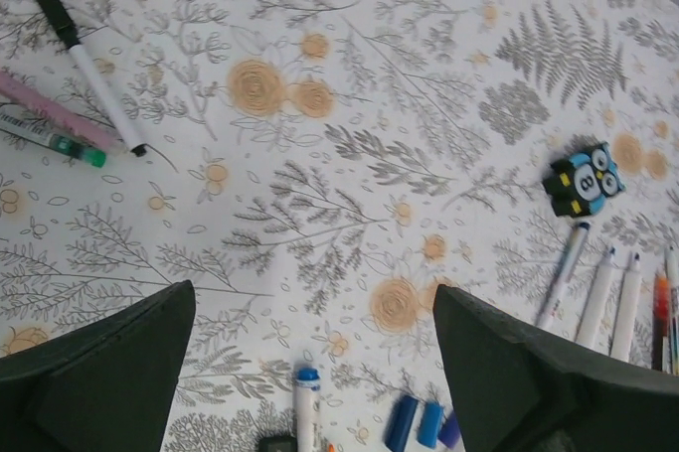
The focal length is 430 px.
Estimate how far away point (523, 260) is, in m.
0.357
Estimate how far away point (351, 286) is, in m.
0.304
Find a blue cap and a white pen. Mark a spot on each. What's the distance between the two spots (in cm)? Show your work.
Blue cap: at (432, 416), depth ≈ 31.2 cm
White pen: at (599, 292), depth ≈ 37.9 cm
Difference in the image plane ≈ 18.7 cm
Depth difference = 37.9 − 31.2 = 6.7 cm
Straight-line distance = √(difference in the image plane² + depth difference²) = √(18.7² + 6.7²) = 19.9 cm
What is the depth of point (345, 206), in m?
0.306
